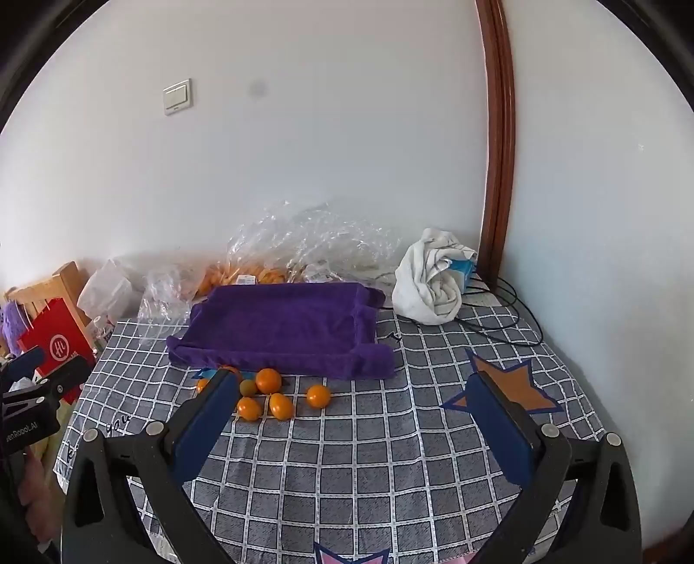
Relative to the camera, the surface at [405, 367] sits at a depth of 396 mm.
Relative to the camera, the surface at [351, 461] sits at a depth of 281 mm.
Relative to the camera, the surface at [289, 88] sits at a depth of 470 mm.
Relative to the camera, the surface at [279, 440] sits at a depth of 308 mm.
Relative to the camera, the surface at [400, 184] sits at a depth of 614 mm.
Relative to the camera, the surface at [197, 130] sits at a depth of 495 mm.
